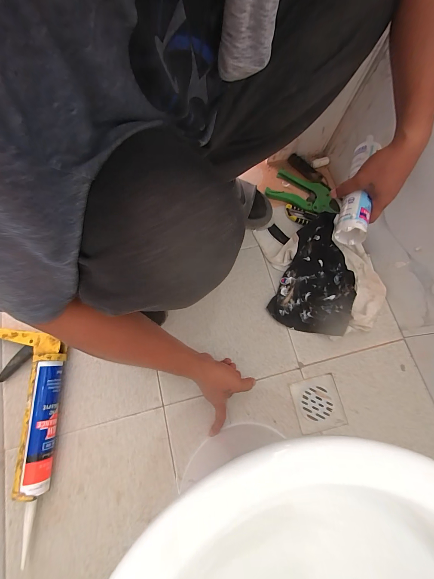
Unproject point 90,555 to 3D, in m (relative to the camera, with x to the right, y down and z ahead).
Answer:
(-0.218, 0.458, 0.435)

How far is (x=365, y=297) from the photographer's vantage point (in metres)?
0.567

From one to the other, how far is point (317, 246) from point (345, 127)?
297 millimetres

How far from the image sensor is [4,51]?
13.0 centimetres

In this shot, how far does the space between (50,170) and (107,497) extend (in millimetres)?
547

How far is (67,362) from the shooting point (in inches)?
20.34

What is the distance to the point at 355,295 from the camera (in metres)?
0.554

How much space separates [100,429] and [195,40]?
60.1 centimetres

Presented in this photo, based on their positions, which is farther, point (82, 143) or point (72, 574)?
point (72, 574)

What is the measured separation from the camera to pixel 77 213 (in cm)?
20.0

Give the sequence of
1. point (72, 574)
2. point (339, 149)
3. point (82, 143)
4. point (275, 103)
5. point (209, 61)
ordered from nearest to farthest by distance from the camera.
point (82, 143)
point (209, 61)
point (275, 103)
point (72, 574)
point (339, 149)

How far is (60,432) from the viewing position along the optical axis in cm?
48.4

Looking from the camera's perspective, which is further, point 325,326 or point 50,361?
point 325,326

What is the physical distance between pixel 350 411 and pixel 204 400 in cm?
30.4

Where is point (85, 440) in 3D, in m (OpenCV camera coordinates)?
(-0.253, 0.291, 0.487)

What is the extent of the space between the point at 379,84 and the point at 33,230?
668 mm

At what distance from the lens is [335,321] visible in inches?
21.45

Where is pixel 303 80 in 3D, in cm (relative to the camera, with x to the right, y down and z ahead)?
(11.6, -28.0, 33.9)

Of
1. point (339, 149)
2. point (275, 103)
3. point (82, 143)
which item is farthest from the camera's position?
point (339, 149)

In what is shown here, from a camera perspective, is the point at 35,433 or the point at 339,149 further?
the point at 339,149

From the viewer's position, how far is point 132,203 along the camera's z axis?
0.602 ft

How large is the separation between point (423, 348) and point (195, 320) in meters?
0.487

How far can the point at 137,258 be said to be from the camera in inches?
7.29
